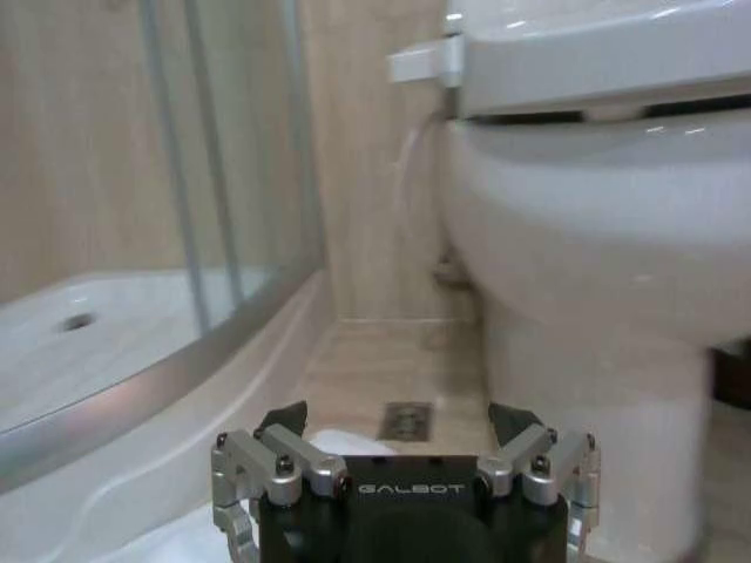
The real width of the floor drain is roughly 10.3 centimeters.
The distance from the camera to the toilet bowl is 33.0 centimeters.
In this image, the depth of the floor drain is roughly 79.7 centimeters.
The 3D distance between the toilet bowl and the floor drain comes to 54.1 centimeters.
